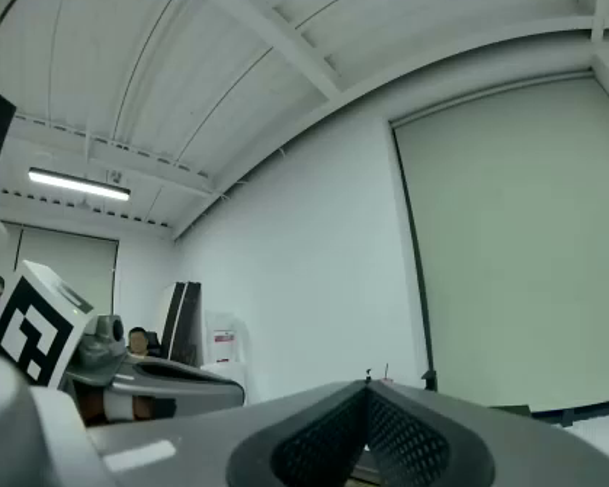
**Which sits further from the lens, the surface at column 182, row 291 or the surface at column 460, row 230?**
The surface at column 182, row 291

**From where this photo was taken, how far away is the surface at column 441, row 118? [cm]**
118.1 cm

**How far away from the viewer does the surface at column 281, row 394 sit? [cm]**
143.9 cm

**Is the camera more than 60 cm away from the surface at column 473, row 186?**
Yes

